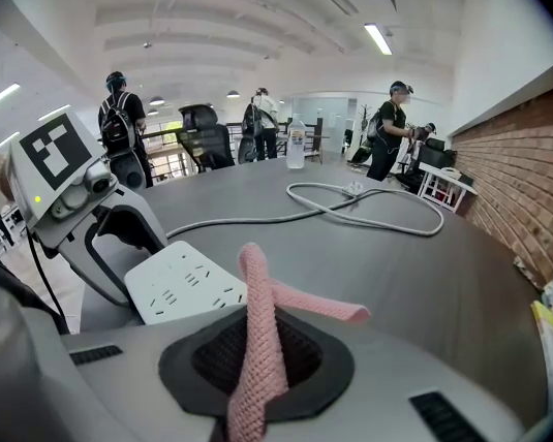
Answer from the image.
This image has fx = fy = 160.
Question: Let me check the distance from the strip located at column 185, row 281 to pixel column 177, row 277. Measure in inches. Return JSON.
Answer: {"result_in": 0.4}

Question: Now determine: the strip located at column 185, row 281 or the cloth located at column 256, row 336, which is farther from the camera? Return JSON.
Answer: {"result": "strip"}

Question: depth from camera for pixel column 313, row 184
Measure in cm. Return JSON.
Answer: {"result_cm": 43.4}

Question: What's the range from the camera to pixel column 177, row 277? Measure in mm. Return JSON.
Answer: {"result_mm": 126}

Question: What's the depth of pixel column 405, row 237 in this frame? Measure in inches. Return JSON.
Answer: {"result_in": 9.8}

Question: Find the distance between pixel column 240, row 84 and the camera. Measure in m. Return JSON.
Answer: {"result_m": 3.965}

